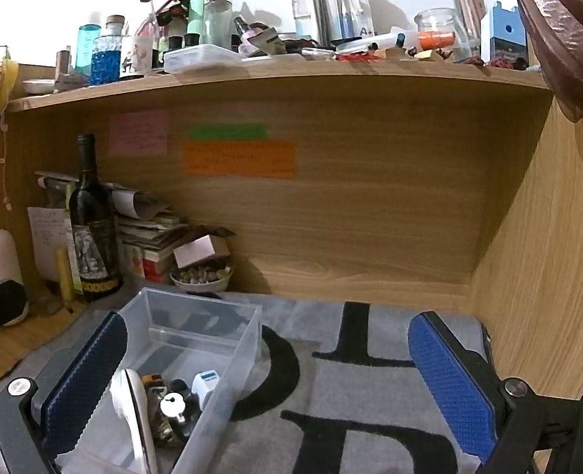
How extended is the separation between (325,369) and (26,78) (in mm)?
669

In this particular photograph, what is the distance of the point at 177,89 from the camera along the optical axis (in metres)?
0.348

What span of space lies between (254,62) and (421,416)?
1.328ft

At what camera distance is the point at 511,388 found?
0.068 m

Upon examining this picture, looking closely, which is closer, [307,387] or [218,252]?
[307,387]

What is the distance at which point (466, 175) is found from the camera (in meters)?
0.476

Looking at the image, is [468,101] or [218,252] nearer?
[468,101]

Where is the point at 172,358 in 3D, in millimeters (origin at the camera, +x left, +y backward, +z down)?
(150, -393, 157)

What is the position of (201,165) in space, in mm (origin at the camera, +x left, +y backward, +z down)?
(159, -573, -126)

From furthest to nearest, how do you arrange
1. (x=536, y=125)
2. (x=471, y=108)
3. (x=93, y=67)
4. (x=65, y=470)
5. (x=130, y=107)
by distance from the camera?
1. (x=130, y=107)
2. (x=471, y=108)
3. (x=93, y=67)
4. (x=536, y=125)
5. (x=65, y=470)

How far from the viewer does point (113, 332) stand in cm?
9.4

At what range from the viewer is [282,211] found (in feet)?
1.855

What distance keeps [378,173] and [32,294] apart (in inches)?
26.24

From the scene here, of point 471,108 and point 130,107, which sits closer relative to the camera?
point 471,108

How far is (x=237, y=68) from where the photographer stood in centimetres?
30.4

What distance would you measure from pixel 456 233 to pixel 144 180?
0.571 m

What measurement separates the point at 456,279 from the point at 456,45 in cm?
37.9

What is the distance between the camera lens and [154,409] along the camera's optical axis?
284 mm

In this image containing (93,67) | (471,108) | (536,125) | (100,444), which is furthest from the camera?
(471,108)

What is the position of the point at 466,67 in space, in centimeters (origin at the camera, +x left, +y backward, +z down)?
(-16.7, -25.7, -15.5)

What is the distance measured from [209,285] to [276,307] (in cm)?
11.2

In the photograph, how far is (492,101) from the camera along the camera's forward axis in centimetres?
36.8

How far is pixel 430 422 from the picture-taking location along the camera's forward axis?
29.8cm
